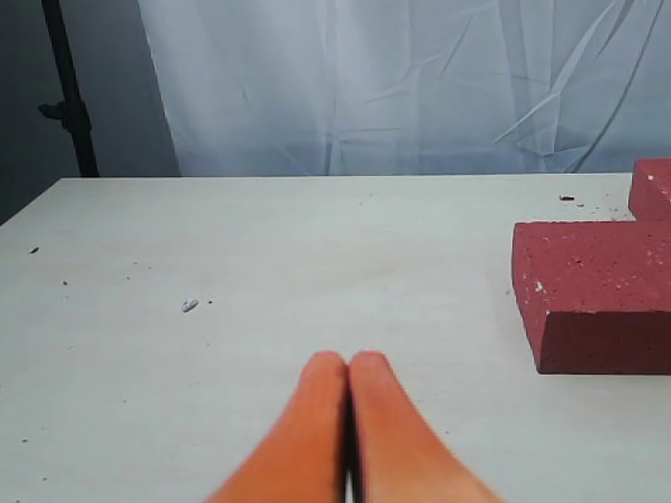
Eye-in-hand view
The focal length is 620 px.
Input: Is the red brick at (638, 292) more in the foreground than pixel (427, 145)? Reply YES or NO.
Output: YES.
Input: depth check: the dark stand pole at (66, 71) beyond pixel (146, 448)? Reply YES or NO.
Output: YES.
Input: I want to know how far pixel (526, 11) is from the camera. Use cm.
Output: The camera is 64.8 centimeters from pixel (526, 11).
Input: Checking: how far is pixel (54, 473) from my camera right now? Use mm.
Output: Its depth is about 365 millimeters.
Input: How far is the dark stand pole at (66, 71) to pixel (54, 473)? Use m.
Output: approx 0.531 meters
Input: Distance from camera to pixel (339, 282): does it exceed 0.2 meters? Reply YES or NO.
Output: YES.
